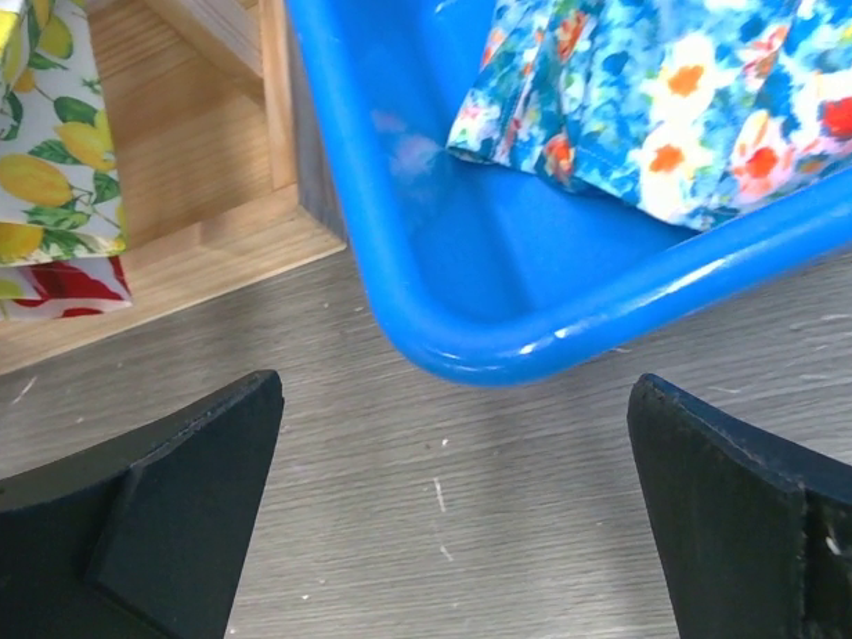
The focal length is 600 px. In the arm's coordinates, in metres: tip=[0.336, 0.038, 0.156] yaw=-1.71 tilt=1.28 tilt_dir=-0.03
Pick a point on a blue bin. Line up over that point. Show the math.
Blue bin: pixel (523, 273)
Going straight down, the gripper lands at: (559, 462)
Gap right in the picture: about -0.010 m
Gap up in the picture: about 0.093 m
Picture right, in the arm's axes = (cos(yaw), sin(yaw)) = (cos(-1.71), sin(-1.71)) = (-0.139, -0.990)
Picture up, in the arm's axes = (-sin(yaw), cos(yaw)) = (0.990, -0.139)
Move = gap right * picture right + gap up * picture up = -0.010 * (-0.139, -0.990) + 0.093 * (0.990, -0.139) = (0.093, -0.003) m
Target = tip + move = (0.336, 0.038) + (0.093, -0.003) = (0.429, 0.035) m
Distance to move = sqrt(0.093^2 + (-0.003)^2) = 0.093 m
Lined up to begin with (within 0.02 m)? 0.093 >= 0.02, so no
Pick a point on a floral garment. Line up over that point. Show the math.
Floral garment: pixel (682, 91)
Going straight down, the gripper lands at: (559, 462)
Gap right in the picture: about 0.076 m
Gap up in the picture: about 0.155 m
Picture right, in the arm's axes = (cos(yaw), sin(yaw)) = (cos(-1.71), sin(-1.71)) = (-0.139, -0.990)
Picture up, in the arm's axes = (-sin(yaw), cos(yaw)) = (0.990, -0.139)
Move = gap right * picture right + gap up * picture up = 0.076 * (-0.139, -0.990) + 0.155 * (0.990, -0.139) = (0.143, -0.097) m
Target = tip + move = (0.336, 0.038) + (0.143, -0.097) = (0.479, -0.059) m
Distance to move = sqrt(0.143^2 + (-0.097)^2) = 0.173 m
Lined up to begin with (within 0.02 m)? 0.173 >= 0.02, so no
